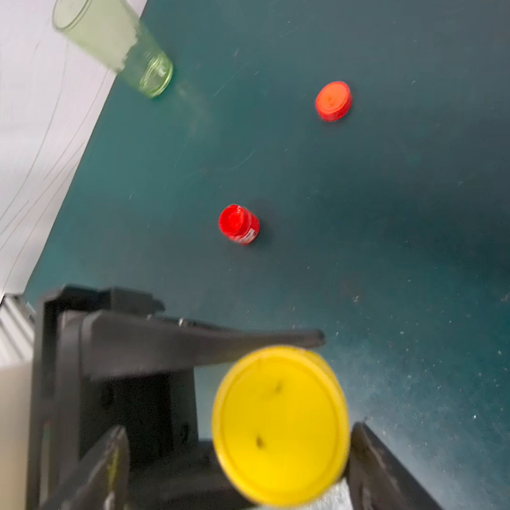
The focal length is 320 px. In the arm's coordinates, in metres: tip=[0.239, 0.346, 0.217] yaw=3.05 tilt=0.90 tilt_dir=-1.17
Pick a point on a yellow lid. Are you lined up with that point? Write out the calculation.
Yellow lid: pixel (280, 408)
Spot straight below the gripper: (359, 396)
Offset right in the image ≈ 0.020 m, after correcting for the viewing angle (in raw pixels, the point is left of the landing spot)
Offset up in the image ≈ 0.011 m, after correcting for the viewing angle (in raw pixels, the point is below the landing spot)
Image right, in the arm's axes = (cos(yaw), sin(yaw)) = (cos(3.05), sin(3.05)) = (-0.996, 0.091)
Image up, in the arm's axes = (-sin(yaw), cos(yaw)) = (-0.091, -0.996)
Move = offset right * image right + offset up * image up = 0.020 * (-0.996, 0.091) + 0.011 * (-0.091, -0.996) = (-0.021, -0.009) m
Goal = tip + move = (0.239, 0.346) + (-0.021, -0.009) = (0.218, 0.337) m
Length of the move = sqrt((-0.021)^2 + (-0.009)^2) = 0.023 m
Lined up (within 0.02 m)? 0.023 >= 0.02, so no
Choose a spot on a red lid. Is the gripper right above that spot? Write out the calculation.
Red lid: pixel (334, 99)
Spot straight below the gripper: (359, 396)
Offset right in the image ≈ 0.007 m, after correcting for the viewing angle (in raw pixels, the point is left of the landing spot)
Offset up in the image ≈ 0.263 m
Image right, in the arm's axes = (cos(yaw), sin(yaw)) = (cos(3.05), sin(3.05)) = (-0.996, 0.091)
Image up, in the arm's axes = (-sin(yaw), cos(yaw)) = (-0.091, -0.996)
Move = offset right * image right + offset up * image up = 0.007 * (-0.996, 0.091) + 0.263 * (-0.091, -0.996) = (-0.031, -0.261) m
Goal = tip + move = (0.239, 0.346) + (-0.031, -0.261) = (0.208, 0.085) m
Length of the move = sqrt((-0.031)^2 + (-0.261)^2) = 0.263 m
Lined up (within 0.02 m)? 0.263 >= 0.02, so no
